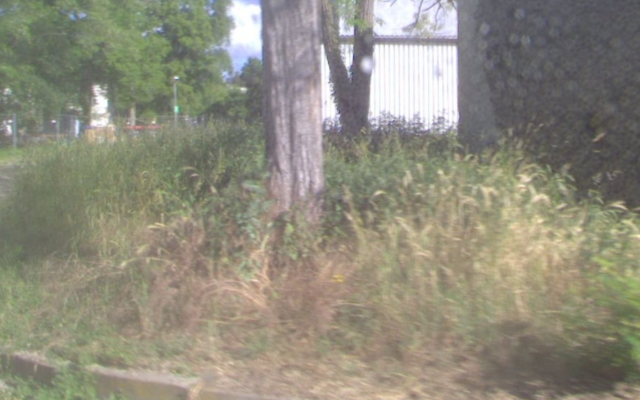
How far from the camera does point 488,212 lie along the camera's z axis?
4.58m

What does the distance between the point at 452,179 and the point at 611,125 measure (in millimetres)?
4928

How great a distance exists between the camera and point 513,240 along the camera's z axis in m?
4.76

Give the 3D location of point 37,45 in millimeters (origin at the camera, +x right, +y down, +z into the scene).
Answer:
(-14168, -7404, 34315)

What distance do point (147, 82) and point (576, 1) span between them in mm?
43826

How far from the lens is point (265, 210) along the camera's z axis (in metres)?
4.97

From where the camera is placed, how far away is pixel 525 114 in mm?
11694

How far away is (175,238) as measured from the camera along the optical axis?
524 cm

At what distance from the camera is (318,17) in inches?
203

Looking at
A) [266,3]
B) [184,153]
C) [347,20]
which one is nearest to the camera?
[266,3]

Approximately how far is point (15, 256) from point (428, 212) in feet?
13.0

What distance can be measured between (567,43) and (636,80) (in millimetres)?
1682

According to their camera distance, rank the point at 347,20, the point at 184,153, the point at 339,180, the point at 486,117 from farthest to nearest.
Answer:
the point at 486,117 → the point at 347,20 → the point at 184,153 → the point at 339,180

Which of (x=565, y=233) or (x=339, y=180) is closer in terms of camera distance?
(x=565, y=233)

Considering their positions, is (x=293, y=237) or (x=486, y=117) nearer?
(x=293, y=237)

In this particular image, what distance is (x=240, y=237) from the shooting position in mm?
5021

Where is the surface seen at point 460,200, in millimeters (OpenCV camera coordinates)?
(1067, -3, 5323)

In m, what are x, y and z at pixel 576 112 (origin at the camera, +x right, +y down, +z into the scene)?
(3.63, -1.20, 9.83)

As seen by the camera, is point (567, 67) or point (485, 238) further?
point (567, 67)

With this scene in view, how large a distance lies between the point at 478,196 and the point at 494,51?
8.70 metres

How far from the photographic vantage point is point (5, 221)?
8133 millimetres

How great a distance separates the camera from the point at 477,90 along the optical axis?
570 inches

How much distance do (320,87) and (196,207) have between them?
4.71 feet
